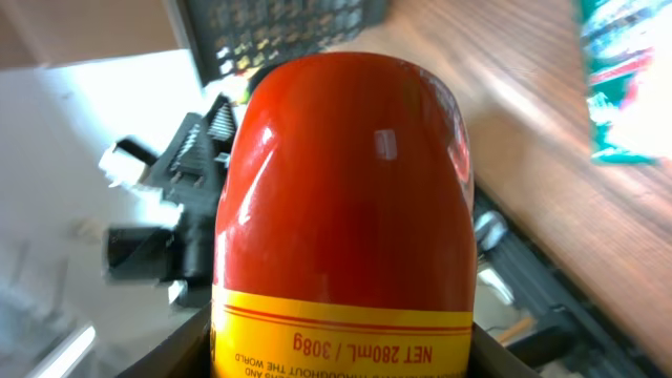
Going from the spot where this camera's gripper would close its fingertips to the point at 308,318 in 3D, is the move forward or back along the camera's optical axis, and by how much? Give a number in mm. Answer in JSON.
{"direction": "back", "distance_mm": 34}

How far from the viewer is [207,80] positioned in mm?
439

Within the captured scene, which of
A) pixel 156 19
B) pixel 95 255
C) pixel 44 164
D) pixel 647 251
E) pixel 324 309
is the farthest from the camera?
pixel 95 255

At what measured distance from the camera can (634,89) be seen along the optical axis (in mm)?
185

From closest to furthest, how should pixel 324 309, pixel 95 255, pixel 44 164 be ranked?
pixel 324 309 < pixel 44 164 < pixel 95 255

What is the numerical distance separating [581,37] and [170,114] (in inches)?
99.74

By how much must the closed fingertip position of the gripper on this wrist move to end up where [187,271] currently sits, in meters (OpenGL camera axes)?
(-0.170, -0.063, -0.302)

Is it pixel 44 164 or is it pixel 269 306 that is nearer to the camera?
pixel 269 306

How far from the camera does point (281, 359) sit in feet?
0.197

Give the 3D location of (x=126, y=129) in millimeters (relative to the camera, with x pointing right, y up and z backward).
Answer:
(-1413, 401, -2317)

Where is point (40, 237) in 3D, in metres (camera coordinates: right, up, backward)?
(-2.217, -0.377, -2.556)

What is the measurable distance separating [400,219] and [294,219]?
2.0 cm

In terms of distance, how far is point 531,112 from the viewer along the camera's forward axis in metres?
0.298

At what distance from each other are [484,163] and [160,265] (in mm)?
379

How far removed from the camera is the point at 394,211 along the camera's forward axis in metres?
0.064

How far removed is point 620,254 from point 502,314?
15.4 centimetres

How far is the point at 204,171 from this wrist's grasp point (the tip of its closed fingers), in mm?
256

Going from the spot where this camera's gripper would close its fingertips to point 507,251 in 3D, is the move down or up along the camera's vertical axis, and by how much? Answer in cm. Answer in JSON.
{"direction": "down", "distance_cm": 3.0}

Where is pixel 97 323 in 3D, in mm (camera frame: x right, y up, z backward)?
(-2174, -1254, -3111)

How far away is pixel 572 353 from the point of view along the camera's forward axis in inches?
11.26

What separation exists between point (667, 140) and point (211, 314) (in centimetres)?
23.0

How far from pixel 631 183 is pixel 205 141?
33.7 cm

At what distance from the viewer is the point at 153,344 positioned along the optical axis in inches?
136.18

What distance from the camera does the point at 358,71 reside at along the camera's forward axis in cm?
7.0

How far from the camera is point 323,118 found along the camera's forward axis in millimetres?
67

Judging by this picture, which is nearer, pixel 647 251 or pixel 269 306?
pixel 269 306
